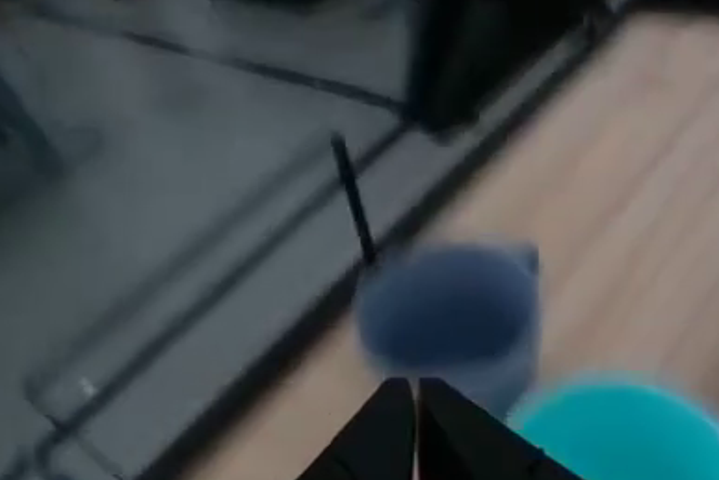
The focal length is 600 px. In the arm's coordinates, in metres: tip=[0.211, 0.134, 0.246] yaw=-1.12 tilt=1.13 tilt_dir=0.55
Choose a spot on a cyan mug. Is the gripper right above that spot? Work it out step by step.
Cyan mug: pixel (630, 454)
Going straight down, the gripper lands: below the picture
Error right in the picture ≈ 0.072 m
Error up in the picture ≈ 0.071 m
Picture right, in the arm's axes = (cos(yaw), sin(yaw)) = (cos(-1.12), sin(-1.12)) = (0.436, -0.900)
Picture up, in the arm's axes = (-sin(yaw), cos(yaw)) = (0.900, 0.436)
Move = error right * picture right + error up * picture up = 0.072 * (0.436, -0.900) + 0.071 * (0.900, 0.436) = (0.095, -0.034) m
Goal = tip + move = (0.211, 0.134) + (0.095, -0.034) = (0.306, 0.100) m
Length of the move = sqrt(0.095^2 + (-0.034)^2) = 0.101 m
Lined up (within 0.02 m)? 0.101 >= 0.02, so no
